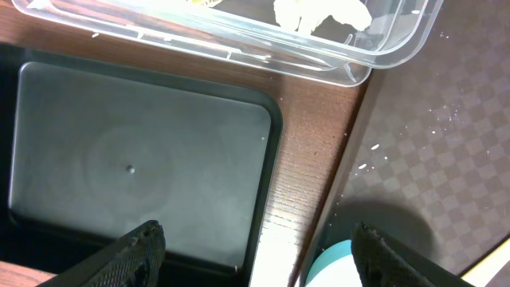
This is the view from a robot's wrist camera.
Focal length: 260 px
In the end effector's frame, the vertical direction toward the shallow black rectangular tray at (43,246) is down.
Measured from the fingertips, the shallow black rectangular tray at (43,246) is 0.270 m away.
